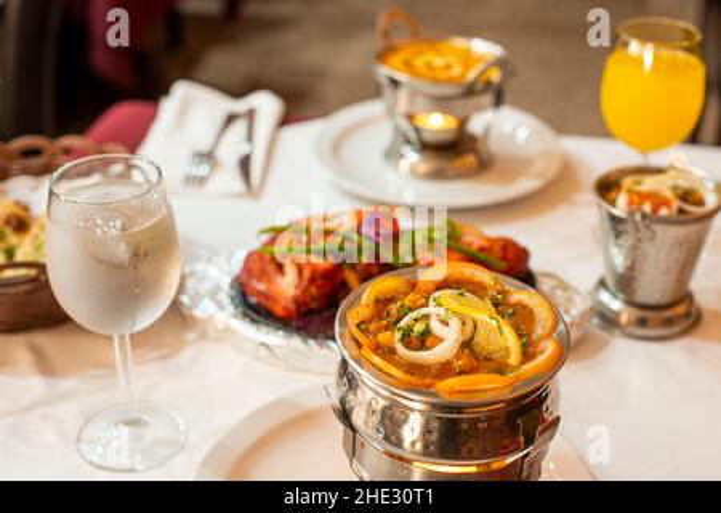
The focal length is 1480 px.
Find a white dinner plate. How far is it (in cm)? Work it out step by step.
Location: (319, 446)
Edges: (217, 443), (585, 465)
Size in the image = √((585 − 217)² + (465 − 443)²) = 369 px
Real size ≈ 23.2 cm
Depth = focal length × real size ÷ size in the image = 1480 × 23.2 ÷ 369 = 93.1 cm
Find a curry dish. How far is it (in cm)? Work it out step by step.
Location: (455, 331)
Edges: (346, 319), (559, 342)
Size in the image = √((559 − 346)² + (342 − 319)²) = 214 px
Real size ≈ 11.2 cm
Depth = focal length × real size ÷ size in the image = 1480 × 11.2 ÷ 214 = 77.5 cm
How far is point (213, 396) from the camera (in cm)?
98.8
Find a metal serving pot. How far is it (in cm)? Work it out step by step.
Location: (441, 422)
Edges: (334, 404), (553, 435)
Size in the image = √((553 − 334)² + (435 − 404)²) = 221 px
Real size ≈ 11.5 cm
Depth = focal length × real size ÷ size in the image = 1480 × 11.5 ÷ 221 = 77.0 cm
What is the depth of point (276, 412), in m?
0.950
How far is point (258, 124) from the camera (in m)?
1.341
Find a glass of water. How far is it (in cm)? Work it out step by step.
Location: (117, 290)
Edges: (101, 156), (136, 470)
Size in the image = √((136 − 101)² + (470 − 156)²) = 316 px
Real size ≈ 19.5 cm
Depth = focal length × real size ÷ size in the image = 1480 × 19.5 ÷ 316 = 91.3 cm
